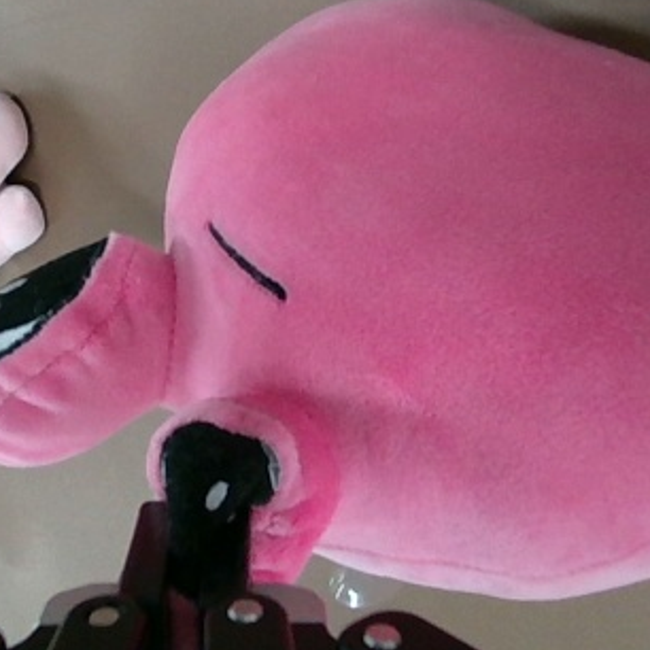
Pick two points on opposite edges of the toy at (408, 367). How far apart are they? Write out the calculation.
Actual size ≈ 15.3 cm
Endpoints: (325, 553), (560, 34)
Size in the image = √((560 − 325)² + (553 − 34)²) = 570 px
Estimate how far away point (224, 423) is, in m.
0.156
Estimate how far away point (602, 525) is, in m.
0.179
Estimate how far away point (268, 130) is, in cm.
21.3
